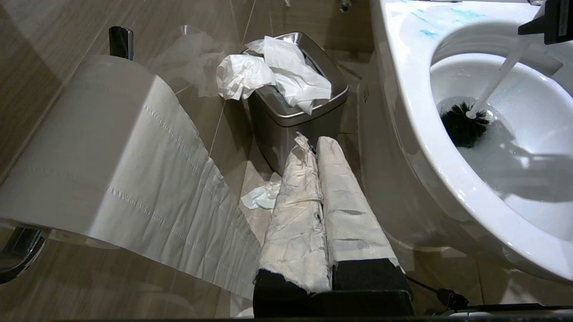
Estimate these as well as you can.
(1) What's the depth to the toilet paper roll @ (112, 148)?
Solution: The camera is 15.5 centimetres from the toilet paper roll @ (112, 148).
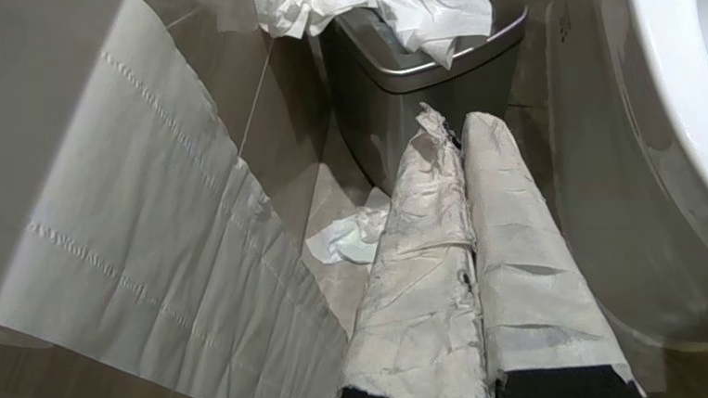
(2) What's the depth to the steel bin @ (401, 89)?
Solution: The camera is 56.8 centimetres from the steel bin @ (401, 89).
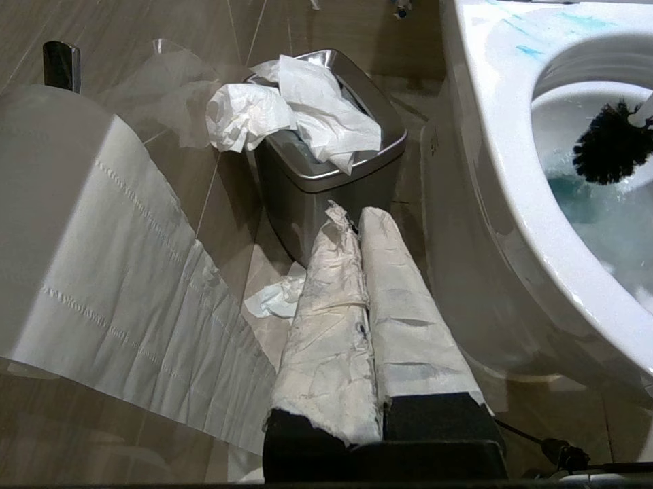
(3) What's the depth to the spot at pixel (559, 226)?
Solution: The camera is 38.4 centimetres from the spot at pixel (559, 226).
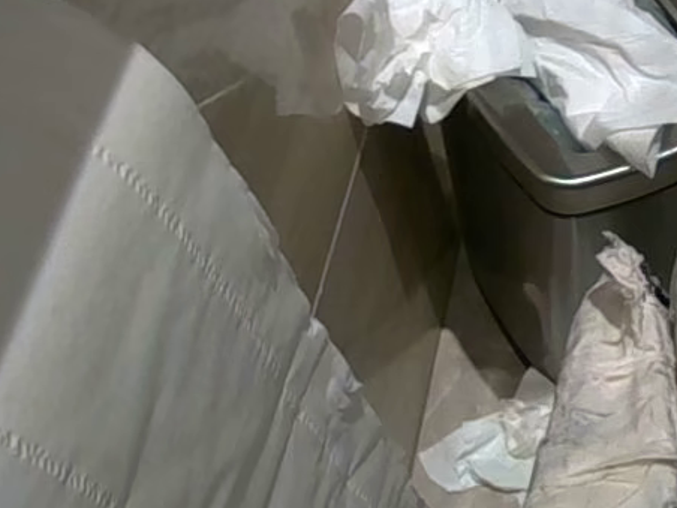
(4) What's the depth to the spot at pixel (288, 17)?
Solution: The camera is 49.5 centimetres from the spot at pixel (288, 17).
